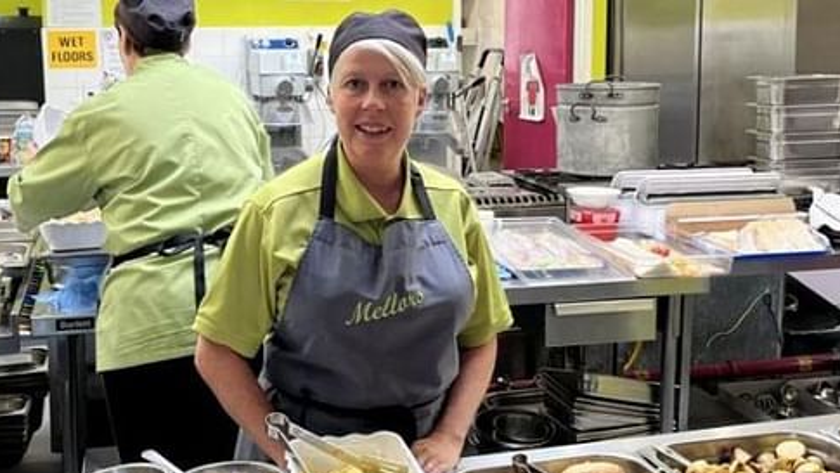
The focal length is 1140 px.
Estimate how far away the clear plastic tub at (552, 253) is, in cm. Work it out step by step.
Endpoints: (497, 264), (624, 264)
True span: about 33.7 cm
Apparent span = 624 - 497 = 127 px
Distance from the camera = focal length * true span / apparent span = 1140 * 33.7 / 127 = 302.5 cm
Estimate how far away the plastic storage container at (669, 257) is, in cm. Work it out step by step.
Endpoints: (604, 250), (724, 268)
True span: about 31.8 cm
Apparent span = sqrt((724 - 604)^2 + (268 - 250)^2) = 121 px
Distance from the camera = focal length * true span / apparent span = 1140 * 31.8 / 121 = 299.6 cm
